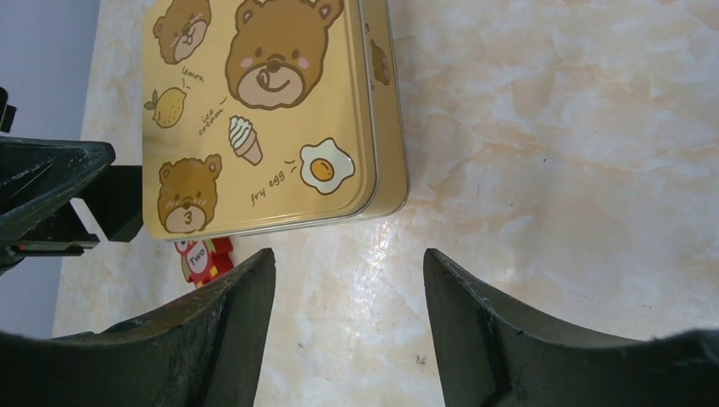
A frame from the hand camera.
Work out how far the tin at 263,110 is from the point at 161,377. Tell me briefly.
Just about 183 millimetres.
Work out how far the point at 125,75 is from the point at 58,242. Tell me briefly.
Just about 275 millimetres.
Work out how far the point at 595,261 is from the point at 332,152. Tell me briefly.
Just about 144 millimetres.
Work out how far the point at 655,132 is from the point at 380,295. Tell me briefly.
Just about 175 millimetres.
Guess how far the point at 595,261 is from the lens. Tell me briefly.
The point at 595,261 sits about 181 millimetres away.
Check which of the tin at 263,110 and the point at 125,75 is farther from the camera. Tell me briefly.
That would be the point at 125,75.
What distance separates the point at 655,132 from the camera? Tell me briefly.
About 169 millimetres from the camera.
